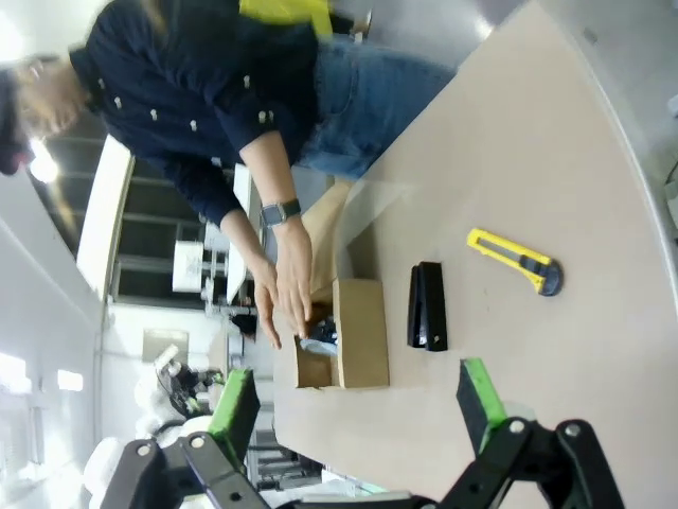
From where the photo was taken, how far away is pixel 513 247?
39.2 cm

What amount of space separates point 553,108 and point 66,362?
4.81 m

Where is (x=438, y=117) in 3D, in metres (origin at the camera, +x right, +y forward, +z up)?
(0.152, 0.545, 0.223)

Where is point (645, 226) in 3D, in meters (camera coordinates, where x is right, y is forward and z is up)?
(0.265, 0.253, 0.032)

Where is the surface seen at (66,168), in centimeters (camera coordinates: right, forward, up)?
(-461.8, 518.6, 160.7)

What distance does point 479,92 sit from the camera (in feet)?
1.51

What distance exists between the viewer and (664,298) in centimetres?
23.1

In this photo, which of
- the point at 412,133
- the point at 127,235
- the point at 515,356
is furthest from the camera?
the point at 127,235

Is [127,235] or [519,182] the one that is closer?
[519,182]

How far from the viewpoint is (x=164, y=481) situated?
0.09 metres

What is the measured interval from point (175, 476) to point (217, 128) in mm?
753

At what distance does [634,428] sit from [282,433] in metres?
1.06

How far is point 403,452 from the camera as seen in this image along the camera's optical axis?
1.797 feet

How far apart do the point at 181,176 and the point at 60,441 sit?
401.0 centimetres

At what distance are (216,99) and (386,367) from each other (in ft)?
1.80

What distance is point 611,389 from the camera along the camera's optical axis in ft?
0.88

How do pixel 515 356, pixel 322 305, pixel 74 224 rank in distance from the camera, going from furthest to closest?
pixel 74 224 → pixel 322 305 → pixel 515 356

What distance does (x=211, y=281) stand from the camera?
15.666ft

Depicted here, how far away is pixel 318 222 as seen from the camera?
782 mm

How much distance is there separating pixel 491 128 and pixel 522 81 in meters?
0.08

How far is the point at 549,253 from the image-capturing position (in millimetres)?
353

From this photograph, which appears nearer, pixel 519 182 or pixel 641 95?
pixel 519 182

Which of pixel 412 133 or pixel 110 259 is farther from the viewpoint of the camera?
pixel 110 259
